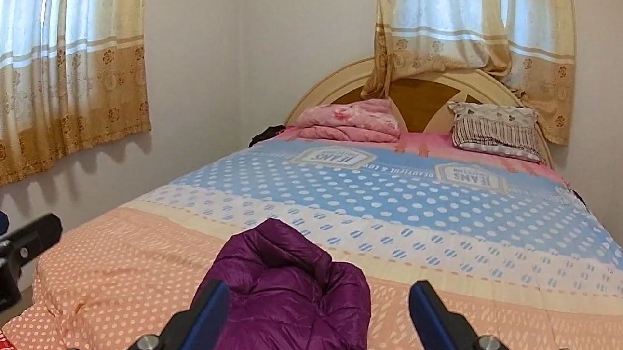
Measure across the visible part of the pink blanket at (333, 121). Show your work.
True size ≈ 58.1 cm
Edges: (295, 121), (396, 121)
Size in the image = 396 − 295 = 101 px
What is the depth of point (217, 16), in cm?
187.5
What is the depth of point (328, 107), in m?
1.634
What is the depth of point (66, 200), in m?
1.184
